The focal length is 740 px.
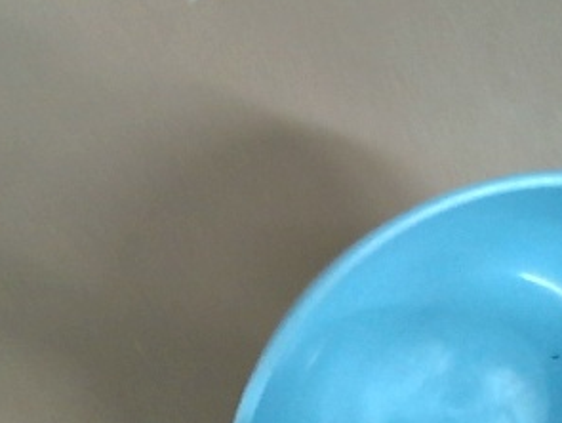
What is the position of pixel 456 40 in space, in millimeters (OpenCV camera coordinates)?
(59, -58, 252)

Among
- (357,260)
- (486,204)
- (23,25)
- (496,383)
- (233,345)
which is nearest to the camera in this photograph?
(357,260)

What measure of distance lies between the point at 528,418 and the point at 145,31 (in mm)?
166

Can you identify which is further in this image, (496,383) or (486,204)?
(496,383)

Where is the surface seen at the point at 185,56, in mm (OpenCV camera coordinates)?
(-31, -51, 245)

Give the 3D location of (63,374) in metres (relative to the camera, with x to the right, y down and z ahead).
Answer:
(-0.077, 0.058, 0.258)

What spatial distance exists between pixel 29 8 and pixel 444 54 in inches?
5.42

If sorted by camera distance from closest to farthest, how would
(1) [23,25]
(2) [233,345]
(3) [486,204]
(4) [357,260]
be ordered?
(4) [357,260]
(3) [486,204]
(1) [23,25]
(2) [233,345]

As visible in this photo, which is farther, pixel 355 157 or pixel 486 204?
pixel 355 157

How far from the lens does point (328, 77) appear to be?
250 millimetres

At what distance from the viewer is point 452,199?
144 mm

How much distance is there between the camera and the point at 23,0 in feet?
0.78

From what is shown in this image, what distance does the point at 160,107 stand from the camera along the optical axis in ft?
0.81

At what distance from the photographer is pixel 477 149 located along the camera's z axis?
259 mm

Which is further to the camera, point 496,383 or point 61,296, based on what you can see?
point 61,296

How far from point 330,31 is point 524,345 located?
0.393 ft

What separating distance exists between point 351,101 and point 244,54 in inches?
1.55

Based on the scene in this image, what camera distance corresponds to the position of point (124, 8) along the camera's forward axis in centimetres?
24.1

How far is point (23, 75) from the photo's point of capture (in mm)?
242

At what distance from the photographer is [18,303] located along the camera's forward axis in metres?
0.25

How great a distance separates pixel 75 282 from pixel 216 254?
1.95 inches

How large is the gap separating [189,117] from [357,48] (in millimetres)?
61

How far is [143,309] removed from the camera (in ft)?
0.84
